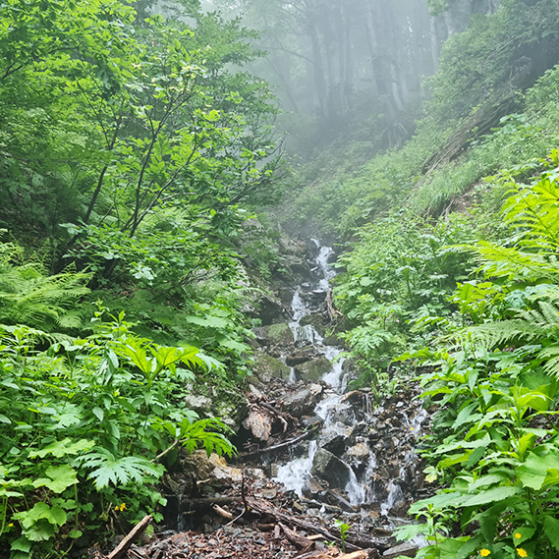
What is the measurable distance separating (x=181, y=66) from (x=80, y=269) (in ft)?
10.1

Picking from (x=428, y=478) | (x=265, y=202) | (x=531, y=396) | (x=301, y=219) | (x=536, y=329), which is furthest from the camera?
(x=301, y=219)

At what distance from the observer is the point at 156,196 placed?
6458mm

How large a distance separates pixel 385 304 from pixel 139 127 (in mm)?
7138

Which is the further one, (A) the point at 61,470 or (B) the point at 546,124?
(B) the point at 546,124

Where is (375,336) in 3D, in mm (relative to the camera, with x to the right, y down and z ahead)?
(1478, 888, 6616)

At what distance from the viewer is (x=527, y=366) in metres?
2.37

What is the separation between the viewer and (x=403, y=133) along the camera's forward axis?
85.2ft

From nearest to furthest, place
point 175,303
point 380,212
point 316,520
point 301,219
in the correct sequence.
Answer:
point 316,520, point 175,303, point 380,212, point 301,219

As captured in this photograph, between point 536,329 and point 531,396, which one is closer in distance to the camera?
point 531,396

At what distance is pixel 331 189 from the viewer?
20.9 meters

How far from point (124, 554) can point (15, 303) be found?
99.7 inches

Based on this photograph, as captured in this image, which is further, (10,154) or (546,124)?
(546,124)

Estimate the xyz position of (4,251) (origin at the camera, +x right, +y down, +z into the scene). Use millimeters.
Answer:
(-2994, -298, 4751)

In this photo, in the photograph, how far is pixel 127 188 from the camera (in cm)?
678

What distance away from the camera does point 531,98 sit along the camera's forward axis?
1299 cm

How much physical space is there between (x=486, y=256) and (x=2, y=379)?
3737 millimetres

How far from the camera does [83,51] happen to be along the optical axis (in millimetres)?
5794

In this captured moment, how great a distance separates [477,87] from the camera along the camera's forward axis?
669 inches

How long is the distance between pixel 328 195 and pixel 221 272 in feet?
49.2

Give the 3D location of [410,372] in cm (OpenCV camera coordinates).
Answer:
(191, 138, 628)

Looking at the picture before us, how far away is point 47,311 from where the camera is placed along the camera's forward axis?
4.27 m

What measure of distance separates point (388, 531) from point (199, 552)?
6.82 feet
